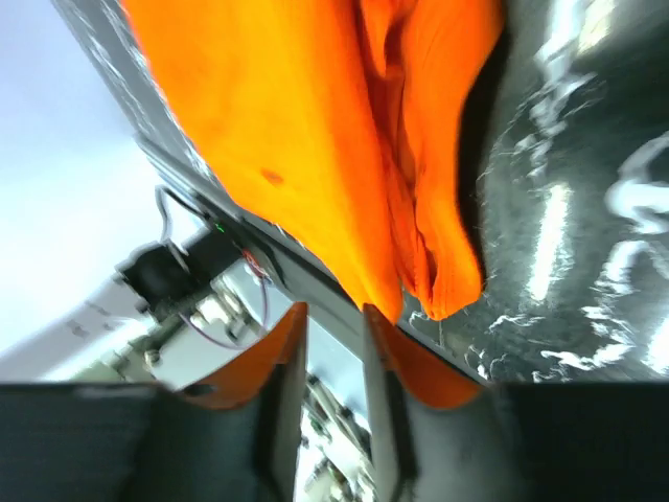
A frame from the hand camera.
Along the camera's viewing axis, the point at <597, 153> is 0.117 m out.
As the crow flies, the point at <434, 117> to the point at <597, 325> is 0.107 m.
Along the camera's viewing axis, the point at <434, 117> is 0.136 m out.
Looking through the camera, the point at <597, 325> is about 0.163 m away.
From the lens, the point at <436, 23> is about 0.114 m away.
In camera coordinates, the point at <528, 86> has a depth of 0.120 m.
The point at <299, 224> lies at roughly 0.268 m from the camera.
